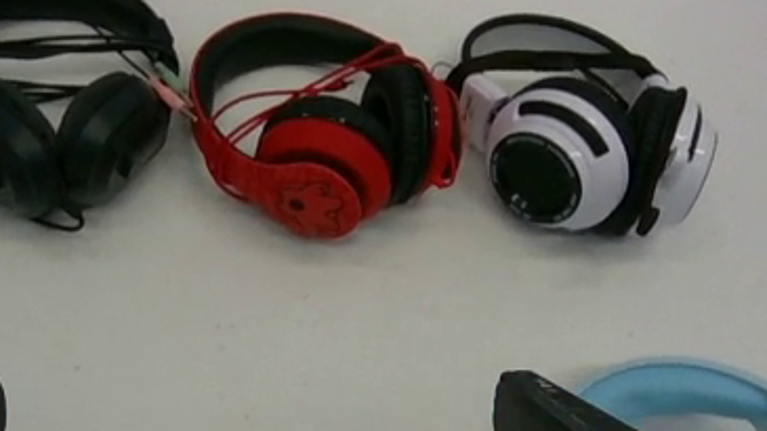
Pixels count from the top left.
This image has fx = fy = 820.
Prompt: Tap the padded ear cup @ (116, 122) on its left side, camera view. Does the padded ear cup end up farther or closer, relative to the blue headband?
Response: closer

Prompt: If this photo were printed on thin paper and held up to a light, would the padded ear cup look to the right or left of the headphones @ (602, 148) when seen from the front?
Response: left

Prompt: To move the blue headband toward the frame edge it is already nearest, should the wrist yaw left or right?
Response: left

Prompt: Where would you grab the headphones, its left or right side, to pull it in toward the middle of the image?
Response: left

